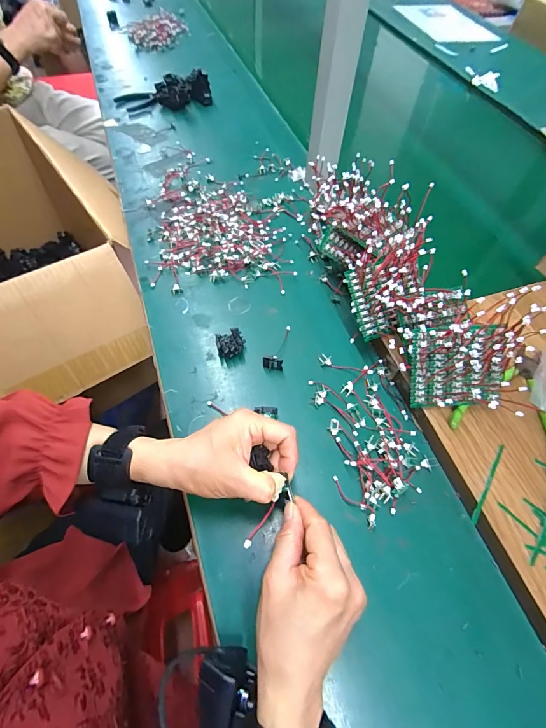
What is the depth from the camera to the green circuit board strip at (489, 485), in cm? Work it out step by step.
Edges: (502, 444), (473, 524)
Real span across the line of sight ≈ 7.9 cm
Span in pixels = √((502 - 473)² + (524 - 444)²) = 85 px
Focal length ≈ 350 px
Depth = focal length × real span / span in pixels = 350 × 7.9 / 85 = 32.5 cm
